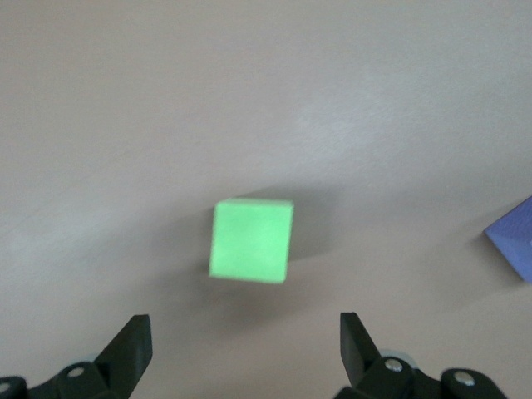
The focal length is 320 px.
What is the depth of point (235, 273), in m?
0.253
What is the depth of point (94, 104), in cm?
30.6
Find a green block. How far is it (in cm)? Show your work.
Location: (251, 241)
Edges: (212, 236), (289, 243)
Apparent size = √((289 − 212)² + (243 − 236)²) = 77 px
Actual size ≈ 6.0 cm
Distance from the camera = focal length × actual size / apparent size = 320 × 6.0 / 77 = 24.9 cm
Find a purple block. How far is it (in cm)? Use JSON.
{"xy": [514, 241], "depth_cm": 25.9}
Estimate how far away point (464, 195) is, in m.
0.296
